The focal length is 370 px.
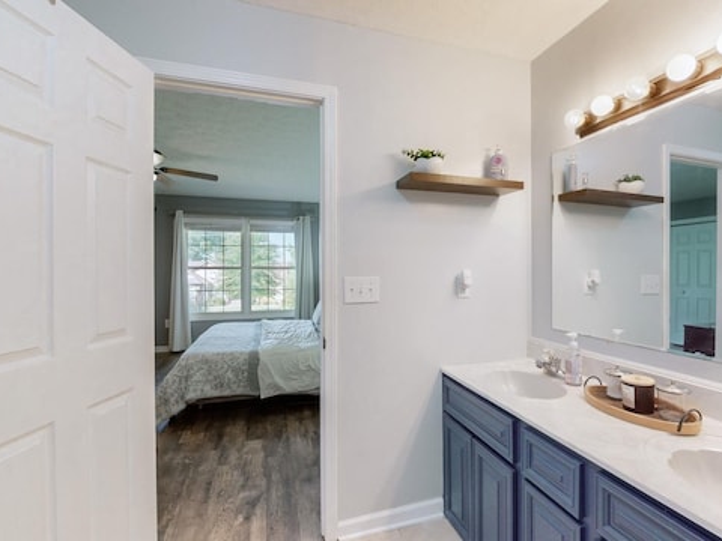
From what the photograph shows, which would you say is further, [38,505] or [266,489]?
[266,489]

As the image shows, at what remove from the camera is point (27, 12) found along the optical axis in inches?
42.5

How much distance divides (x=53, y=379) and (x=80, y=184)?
0.58 metres

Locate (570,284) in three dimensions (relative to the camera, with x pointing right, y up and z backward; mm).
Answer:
(1030, -70, -1703)

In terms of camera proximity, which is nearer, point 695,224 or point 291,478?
point 695,224

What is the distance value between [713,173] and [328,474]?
193cm

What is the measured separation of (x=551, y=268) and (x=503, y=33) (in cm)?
118

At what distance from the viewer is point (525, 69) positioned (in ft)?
6.33

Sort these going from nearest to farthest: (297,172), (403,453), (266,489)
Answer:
(403,453) → (266,489) → (297,172)

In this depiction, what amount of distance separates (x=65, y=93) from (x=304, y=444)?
2.42 m

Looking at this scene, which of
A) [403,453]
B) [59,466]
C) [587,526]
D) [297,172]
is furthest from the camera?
[297,172]

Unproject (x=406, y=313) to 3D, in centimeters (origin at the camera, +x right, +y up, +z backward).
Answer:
(24, -21, -182)

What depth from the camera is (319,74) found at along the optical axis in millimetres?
1704

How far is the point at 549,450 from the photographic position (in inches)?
43.8

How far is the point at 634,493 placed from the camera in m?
0.84

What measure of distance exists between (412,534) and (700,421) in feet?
4.39

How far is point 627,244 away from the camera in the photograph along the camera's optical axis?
1.45 metres

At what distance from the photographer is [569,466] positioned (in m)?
1.03

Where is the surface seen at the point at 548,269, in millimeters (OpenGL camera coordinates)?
(983, 4, -1829)

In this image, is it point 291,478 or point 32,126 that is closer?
point 32,126

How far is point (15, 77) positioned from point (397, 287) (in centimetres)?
144

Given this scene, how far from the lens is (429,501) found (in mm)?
1853

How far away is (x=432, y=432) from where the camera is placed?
1.86 m
